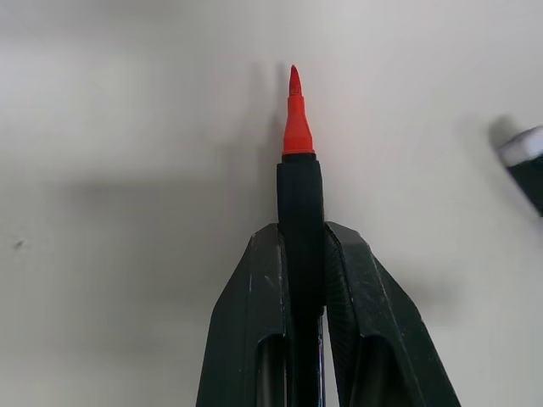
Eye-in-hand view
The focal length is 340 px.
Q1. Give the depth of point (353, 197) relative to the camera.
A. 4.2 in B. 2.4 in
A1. A. 4.2 in

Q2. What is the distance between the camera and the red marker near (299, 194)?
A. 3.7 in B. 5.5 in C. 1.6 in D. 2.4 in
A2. A. 3.7 in

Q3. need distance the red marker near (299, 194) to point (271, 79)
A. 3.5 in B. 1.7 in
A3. B. 1.7 in

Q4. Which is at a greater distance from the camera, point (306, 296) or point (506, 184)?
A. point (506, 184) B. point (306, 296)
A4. A. point (506, 184)

